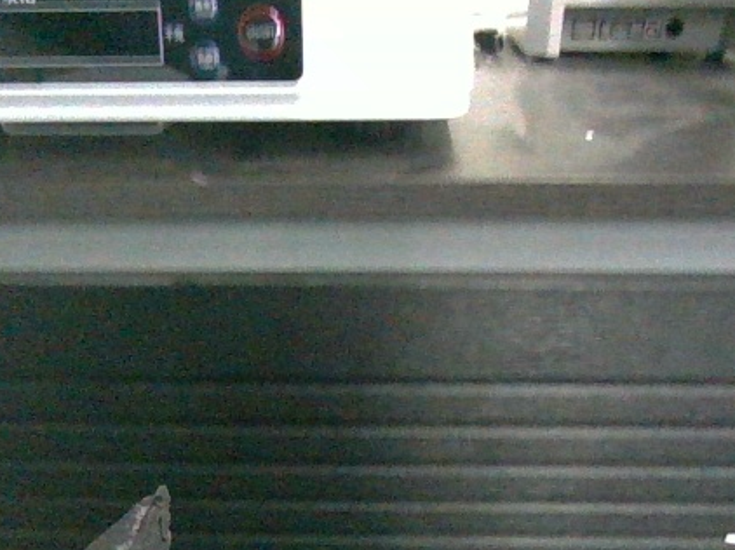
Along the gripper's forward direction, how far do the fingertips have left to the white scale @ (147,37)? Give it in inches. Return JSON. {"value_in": 9}
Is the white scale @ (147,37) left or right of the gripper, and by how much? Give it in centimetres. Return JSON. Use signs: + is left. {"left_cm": 10}
